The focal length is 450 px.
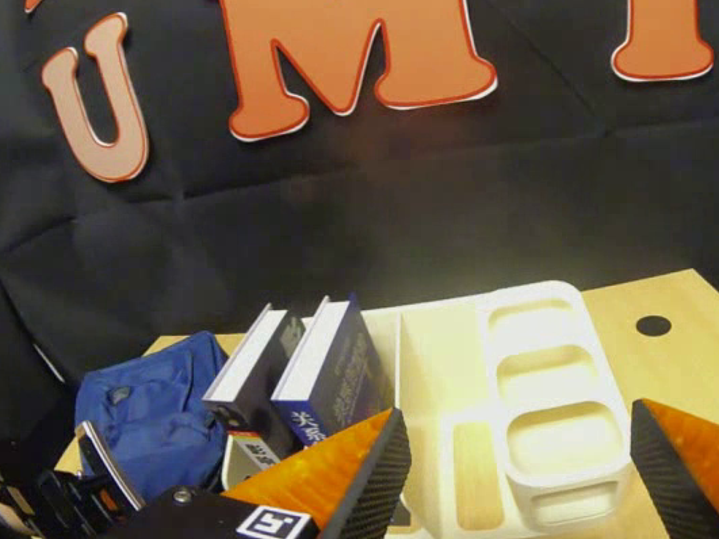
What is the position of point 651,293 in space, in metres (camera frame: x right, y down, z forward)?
(0.455, 0.054, 0.575)

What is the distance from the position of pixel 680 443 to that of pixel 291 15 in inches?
22.17

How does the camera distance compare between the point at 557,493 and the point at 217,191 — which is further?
the point at 217,191

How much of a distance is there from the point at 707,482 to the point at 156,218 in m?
0.77

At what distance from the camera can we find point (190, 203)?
65.8 cm

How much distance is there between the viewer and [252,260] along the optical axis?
0.71m

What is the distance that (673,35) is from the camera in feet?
1.18

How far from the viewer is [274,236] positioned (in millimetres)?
668

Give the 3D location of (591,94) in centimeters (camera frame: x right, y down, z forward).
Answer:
(27.6, -24.9, 44.1)

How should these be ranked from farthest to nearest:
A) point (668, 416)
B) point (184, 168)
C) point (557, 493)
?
point (184, 168) > point (557, 493) > point (668, 416)

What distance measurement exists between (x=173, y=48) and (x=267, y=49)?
15.6cm

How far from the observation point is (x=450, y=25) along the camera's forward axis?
1.377 ft

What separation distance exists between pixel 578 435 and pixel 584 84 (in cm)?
45.1

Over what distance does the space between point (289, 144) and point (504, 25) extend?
1.061ft

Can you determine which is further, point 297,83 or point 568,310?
point 297,83

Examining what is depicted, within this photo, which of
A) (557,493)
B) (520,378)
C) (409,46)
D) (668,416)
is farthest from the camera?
(409,46)

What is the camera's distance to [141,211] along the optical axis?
0.68m

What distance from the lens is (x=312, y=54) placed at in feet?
1.54

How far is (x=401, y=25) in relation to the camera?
43.0 cm

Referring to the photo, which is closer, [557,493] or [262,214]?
[557,493]

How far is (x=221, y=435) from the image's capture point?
50.0 centimetres

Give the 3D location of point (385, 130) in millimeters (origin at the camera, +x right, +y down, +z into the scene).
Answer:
(26, -196, 524)

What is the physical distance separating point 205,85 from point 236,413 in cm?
46.5
